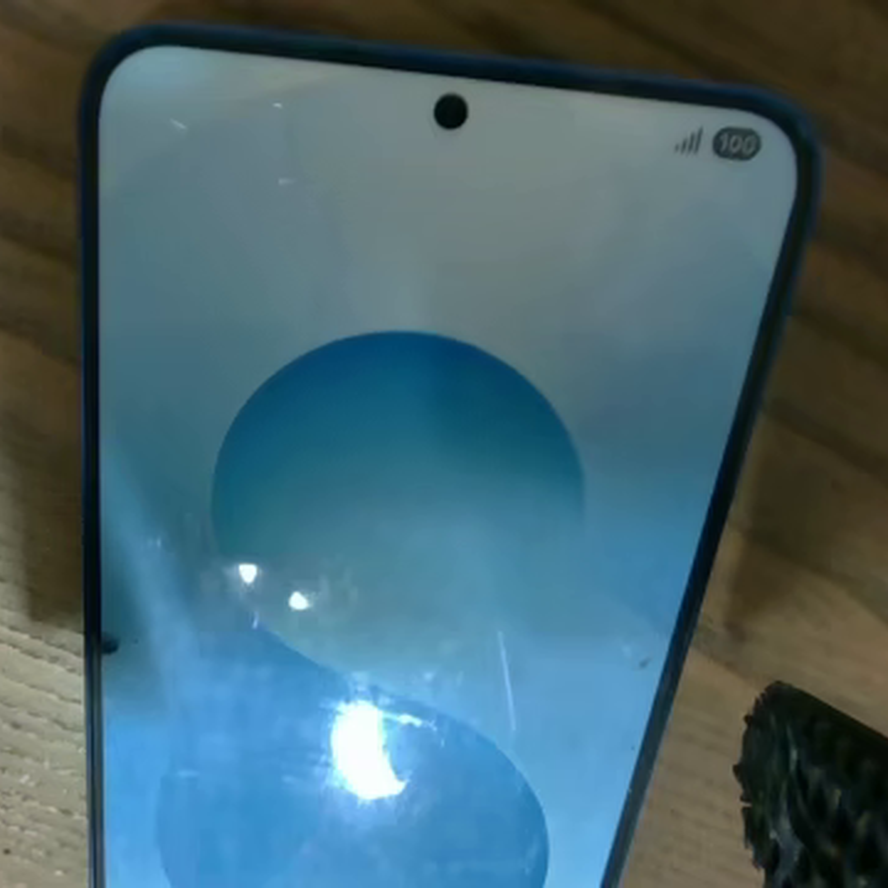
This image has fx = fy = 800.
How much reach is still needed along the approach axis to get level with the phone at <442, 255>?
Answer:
1.4 centimeters
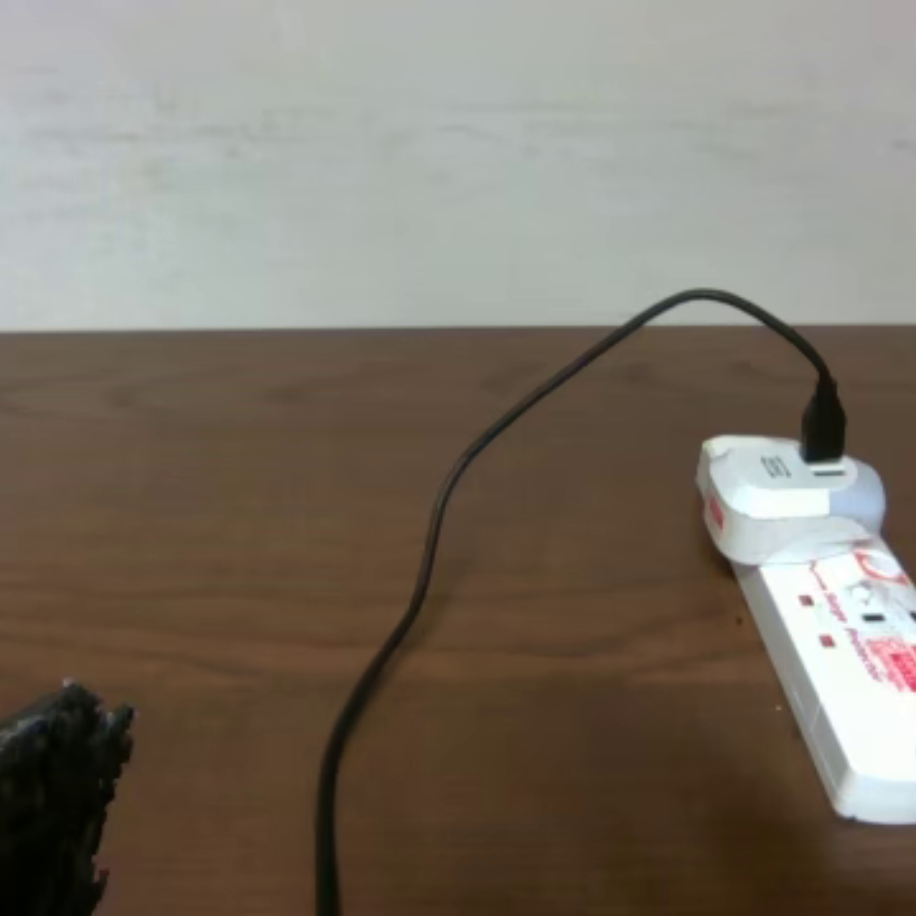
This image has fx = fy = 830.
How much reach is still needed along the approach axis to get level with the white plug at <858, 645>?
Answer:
17.5 centimeters
